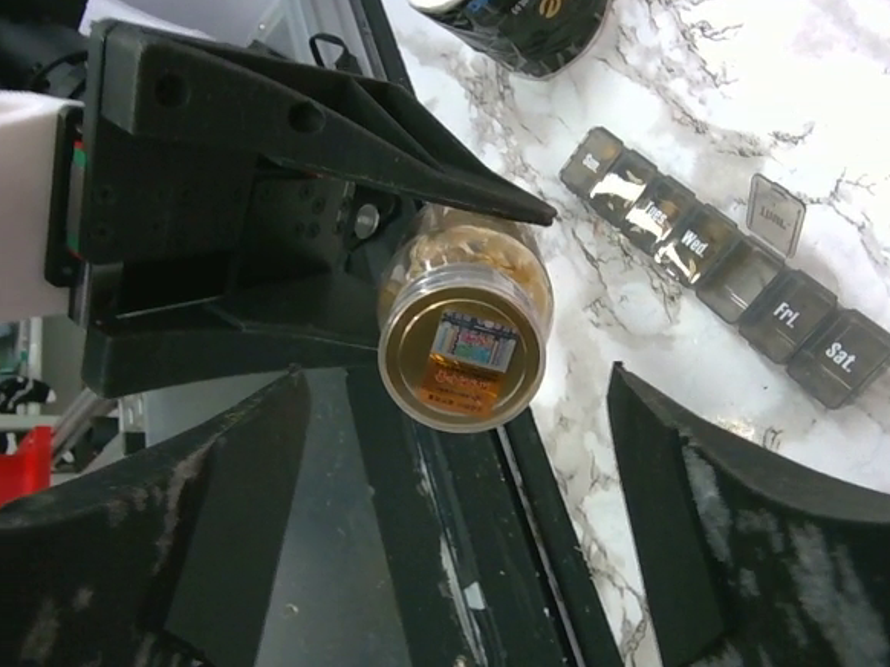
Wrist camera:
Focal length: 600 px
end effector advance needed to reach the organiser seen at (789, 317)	3 inches
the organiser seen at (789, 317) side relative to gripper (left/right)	right
